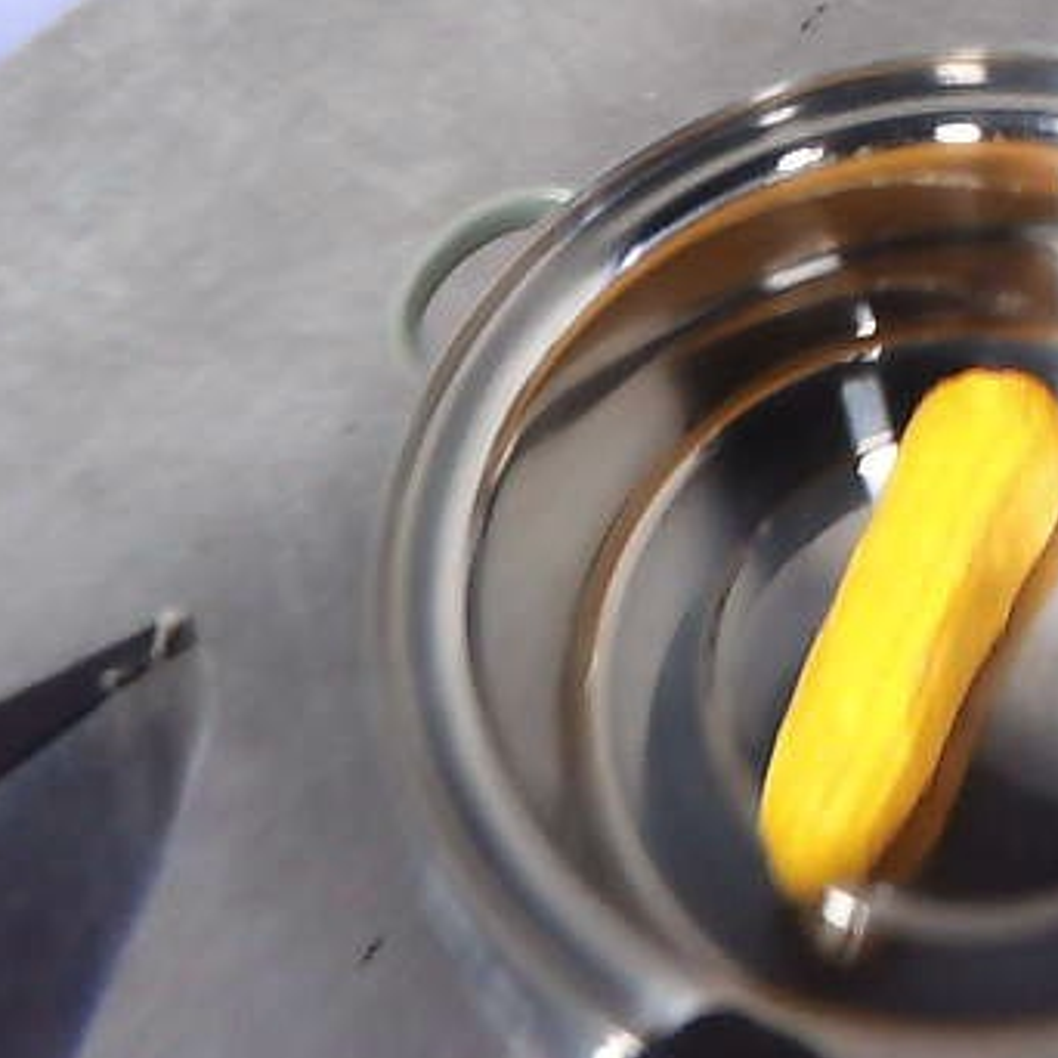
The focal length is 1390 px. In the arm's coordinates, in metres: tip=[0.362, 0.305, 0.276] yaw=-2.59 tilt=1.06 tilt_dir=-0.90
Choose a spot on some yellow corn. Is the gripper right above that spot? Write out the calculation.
Yellow corn: pixel (923, 607)
Spot straight below the gripper: (843, 1024)
Error right in the picture ≈ 0.020 m
Error up in the picture ≈ 0.096 m
Picture right, in the arm's axes = (cos(yaw), sin(yaw)) = (cos(-2.59), sin(-2.59)) = (-0.852, -0.524)
Picture up, in the arm's axes = (-sin(yaw), cos(yaw)) = (0.524, -0.852)
Move = error right × picture right + error up × picture up = 0.020 × (-0.852, -0.524) + 0.096 × (0.524, -0.852) = (0.033, -0.092) m
Target = tip + move = (0.362, 0.305) + (0.033, -0.092) = (0.395, 0.213) m
Distance to move = √(0.033² + (-0.092)²) = 0.098 m
Lined up (within 0.02 m)? 0.098 ≥ 0.02, so no
